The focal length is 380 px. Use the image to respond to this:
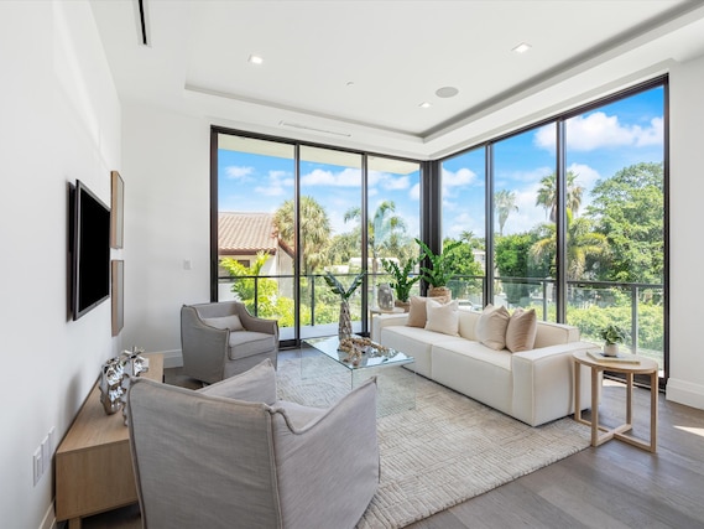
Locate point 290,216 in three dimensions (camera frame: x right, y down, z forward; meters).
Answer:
(-0.84, -0.66, 5.26)

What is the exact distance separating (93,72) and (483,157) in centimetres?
462

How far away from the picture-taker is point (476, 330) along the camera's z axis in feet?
12.1

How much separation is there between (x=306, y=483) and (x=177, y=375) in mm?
3160

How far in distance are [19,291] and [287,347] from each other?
13.1ft

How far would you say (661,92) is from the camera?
11.4 feet

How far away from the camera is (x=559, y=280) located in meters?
4.32

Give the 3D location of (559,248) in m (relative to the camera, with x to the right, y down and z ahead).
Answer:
(2.39, -0.18, 4.32)

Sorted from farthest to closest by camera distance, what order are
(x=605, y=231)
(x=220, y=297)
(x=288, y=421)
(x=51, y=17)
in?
(x=220, y=297) → (x=605, y=231) → (x=51, y=17) → (x=288, y=421)

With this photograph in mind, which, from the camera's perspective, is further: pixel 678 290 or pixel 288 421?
pixel 678 290

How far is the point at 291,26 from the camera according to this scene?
120 inches

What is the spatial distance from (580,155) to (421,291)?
120 inches

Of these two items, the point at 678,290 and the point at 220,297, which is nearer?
the point at 678,290

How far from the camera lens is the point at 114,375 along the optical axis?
2.21 metres

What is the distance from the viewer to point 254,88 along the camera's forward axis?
4149mm

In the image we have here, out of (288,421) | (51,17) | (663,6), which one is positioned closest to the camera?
(288,421)

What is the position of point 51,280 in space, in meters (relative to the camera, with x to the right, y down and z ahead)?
(-1.38, 0.07, 1.80)

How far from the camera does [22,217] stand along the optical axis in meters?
1.47

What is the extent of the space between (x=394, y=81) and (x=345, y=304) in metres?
2.37

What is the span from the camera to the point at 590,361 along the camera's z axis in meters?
2.59

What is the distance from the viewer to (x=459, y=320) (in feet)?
13.5

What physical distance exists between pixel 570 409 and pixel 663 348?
130 centimetres

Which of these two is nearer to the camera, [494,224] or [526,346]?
[526,346]
